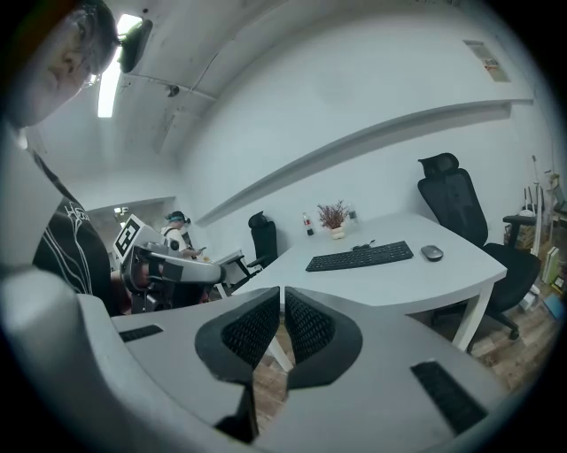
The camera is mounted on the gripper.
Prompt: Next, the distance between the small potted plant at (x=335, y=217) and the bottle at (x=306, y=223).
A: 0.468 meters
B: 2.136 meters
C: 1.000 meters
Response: A: 0.468 meters

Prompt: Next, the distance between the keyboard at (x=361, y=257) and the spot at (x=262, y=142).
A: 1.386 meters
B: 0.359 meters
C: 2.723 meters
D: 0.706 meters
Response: A: 1.386 meters

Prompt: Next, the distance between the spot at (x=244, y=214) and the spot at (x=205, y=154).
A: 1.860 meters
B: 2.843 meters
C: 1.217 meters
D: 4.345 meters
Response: C: 1.217 meters

